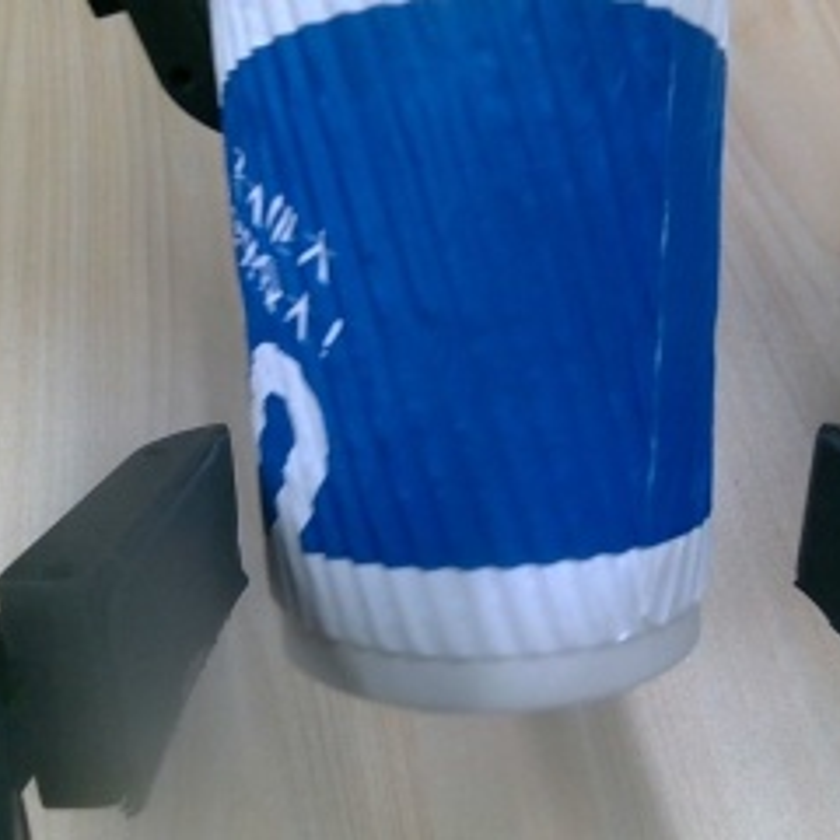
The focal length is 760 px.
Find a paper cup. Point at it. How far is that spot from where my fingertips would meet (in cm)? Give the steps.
Where the fingertips would meet: pixel (510, 463), depth ≈ 11.2 cm
Paper cup: pixel (474, 141), depth ≈ 7.0 cm
Ahead = object depth − fingertip depth = 7.0 − 11.2 = -4.2 cm
Right of the fingertips ≈ -0.7 cm
Down from the fingertips ≈ -3.2 cm
Distance = √(ahead² + right² + down²) = √((-4.2)² + (-0.7)² + (-3.2)²) = 5.3 cm
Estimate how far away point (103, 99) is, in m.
0.23
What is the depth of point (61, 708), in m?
0.07
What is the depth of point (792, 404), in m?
0.18
